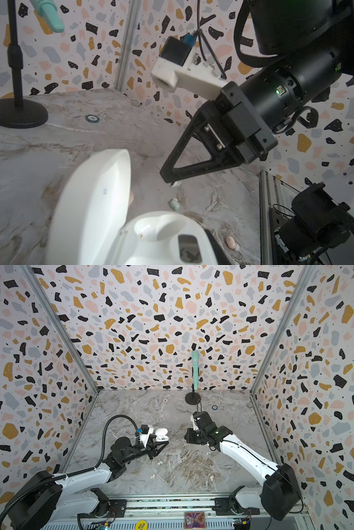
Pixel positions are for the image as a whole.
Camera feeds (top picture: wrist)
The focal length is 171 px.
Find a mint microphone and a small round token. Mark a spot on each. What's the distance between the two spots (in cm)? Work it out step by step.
Mint microphone: at (46, 9), depth ≈ 26.7 cm
Small round token: at (92, 119), depth ≈ 52.0 cm
Difference across the image ≈ 12.9 cm
Depth difference = 52.0 - 26.7 = 25.3 cm
Distance = sqrt(difference across the image^2 + depth difference^2) = sqrt(12.9^2 + 25.3^2) = 28.4 cm
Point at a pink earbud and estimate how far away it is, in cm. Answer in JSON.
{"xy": [232, 243], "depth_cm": 33.9}
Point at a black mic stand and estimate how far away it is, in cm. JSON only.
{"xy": [13, 63], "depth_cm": 34.9}
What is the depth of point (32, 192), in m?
0.284
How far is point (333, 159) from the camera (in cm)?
56.8
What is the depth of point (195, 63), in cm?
18.9
